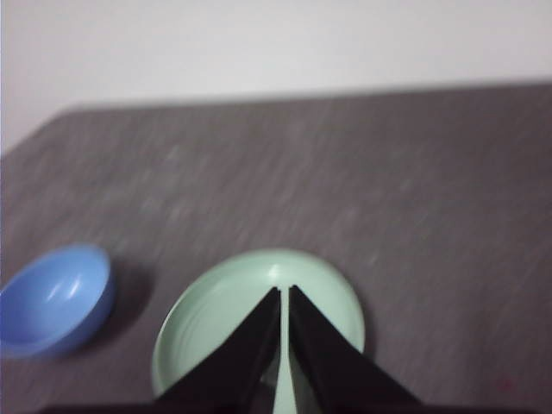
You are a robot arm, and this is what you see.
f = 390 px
Prompt: how far r the fingers from the green plate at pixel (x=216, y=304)
Response: 322 mm

Prompt: how far r the fingers from the blue bowl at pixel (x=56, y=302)
Response: 447 mm

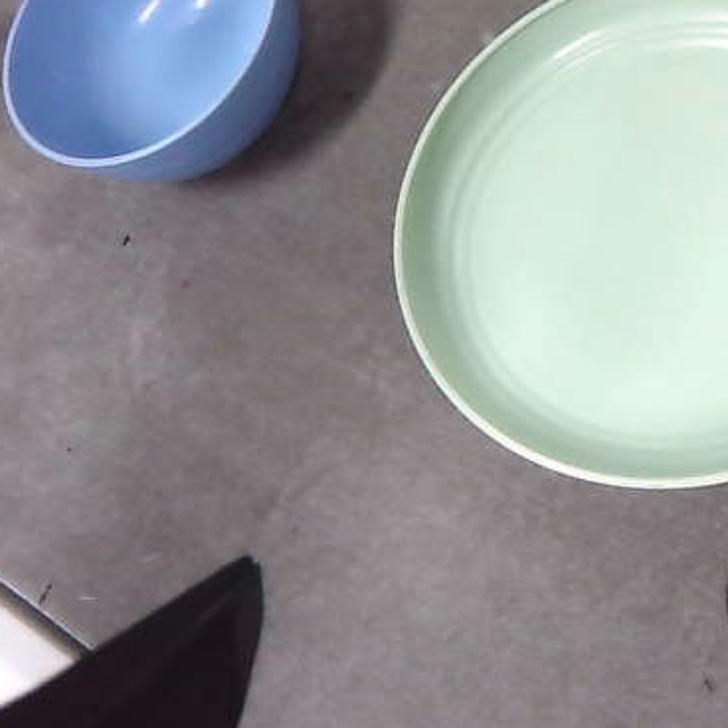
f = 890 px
Prompt: how far r the fingers from the green plate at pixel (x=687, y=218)
Response: 237 mm

Prompt: how far r the fingers from the blue bowl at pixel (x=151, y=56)
Response: 393 mm

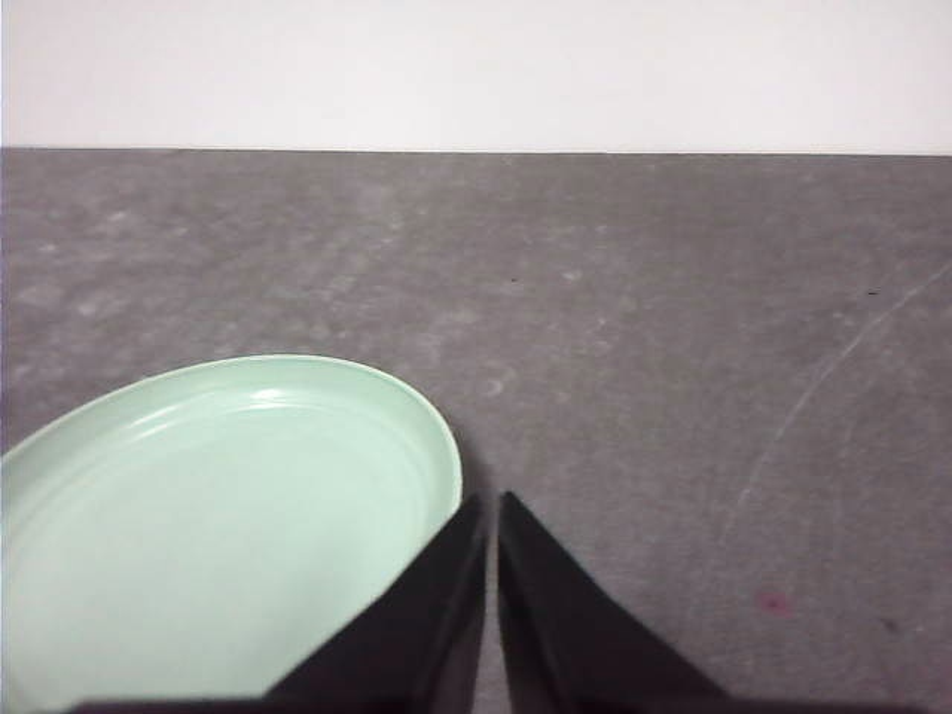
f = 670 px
Prompt: how far r the fingers from the green plate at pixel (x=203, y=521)
Response: 208 mm

Prompt: how far r the fingers from the long faint scratch at pixel (x=911, y=293)
Response: 413 mm

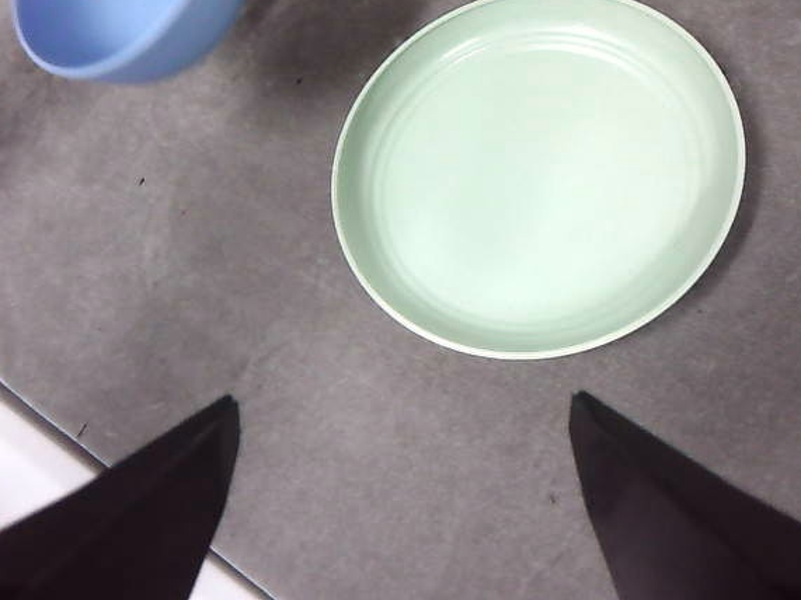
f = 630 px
Prompt: how far r the fingers from the blue bowl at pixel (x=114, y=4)
Response: 338 mm

Prompt: how far r the fingers from the green plate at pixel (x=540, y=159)
Response: 240 mm

